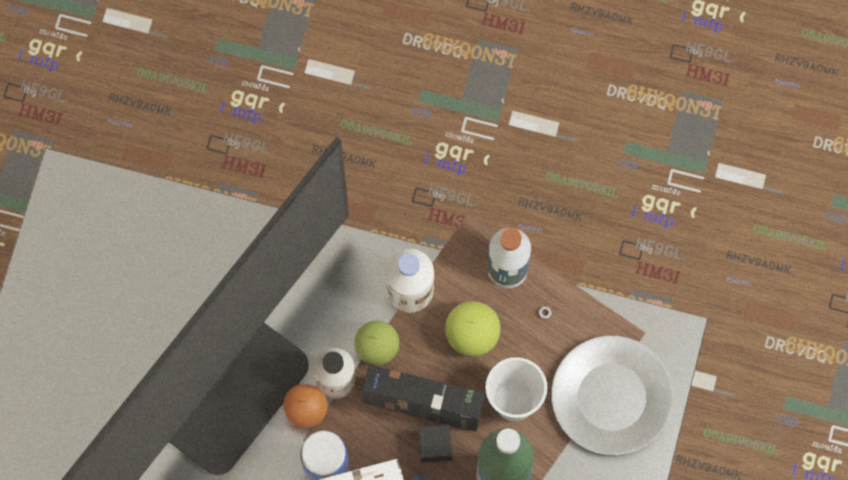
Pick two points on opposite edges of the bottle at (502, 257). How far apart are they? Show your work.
Actual size ≈ 5.5 cm
Opposite edges: (489, 256), (528, 259)
Size in the image = √((528 - 489)² + (259 - 256)²) = 39 px
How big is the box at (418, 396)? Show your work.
Actual size ≈ 16.9 cm
Opposite edges: (364, 383), (481, 412)
Size in the image = √((481 - 364)² + (412 - 383)²) = 121 px
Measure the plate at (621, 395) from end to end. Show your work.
Actual size ≈ 17.1 cm
Opposite edges: (552, 395), (672, 395)
Size in the image = 672 - 552 = 120 px
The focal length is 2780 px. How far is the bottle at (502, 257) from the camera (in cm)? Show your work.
Distance from the camera = focal length · actual size / size in the image = 2780 · 5.5 / 39 = 392.1 cm
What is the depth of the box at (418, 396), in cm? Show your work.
Distance from the camera = focal length · actual size / size in the image = 2780 · 16.9 / 121 = 388.3 cm
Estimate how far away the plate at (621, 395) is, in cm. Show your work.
Distance from the camera = focal length · actual size / size in the image = 2780 · 17.1 / 120 = 396.2 cm
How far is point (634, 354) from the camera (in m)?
3.985
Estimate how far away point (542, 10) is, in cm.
483.1
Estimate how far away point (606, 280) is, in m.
4.706
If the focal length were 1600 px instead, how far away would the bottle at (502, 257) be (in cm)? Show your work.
Distance from the camera = focal length · actual size / size in the image = 1600 · 5.5 / 39 = 225.6 cm
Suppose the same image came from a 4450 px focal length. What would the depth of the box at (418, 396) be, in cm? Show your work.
Distance from the camera = focal length · actual size / size in the image = 4450 · 16.9 / 121 = 621.5 cm
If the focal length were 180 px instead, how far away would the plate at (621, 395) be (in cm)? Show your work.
Distance from the camera = focal length · actual size / size in the image = 180 · 17.1 / 120 = 25.7 cm
